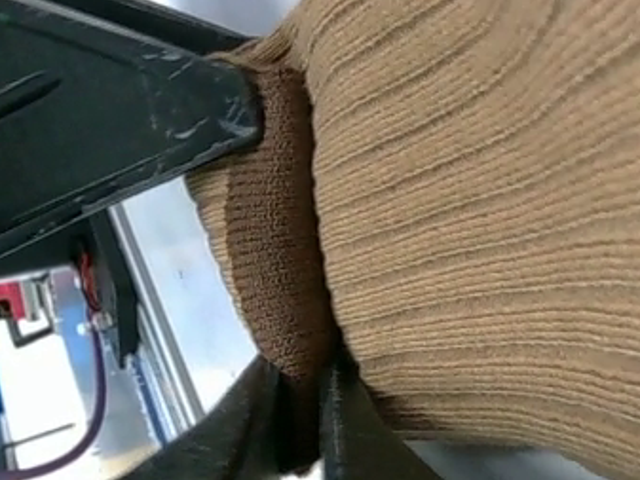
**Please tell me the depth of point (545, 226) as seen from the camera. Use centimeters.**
8.5cm

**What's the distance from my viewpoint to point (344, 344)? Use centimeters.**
13.7cm

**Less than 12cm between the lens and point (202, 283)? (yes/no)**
no

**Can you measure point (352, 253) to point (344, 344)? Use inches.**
0.9in

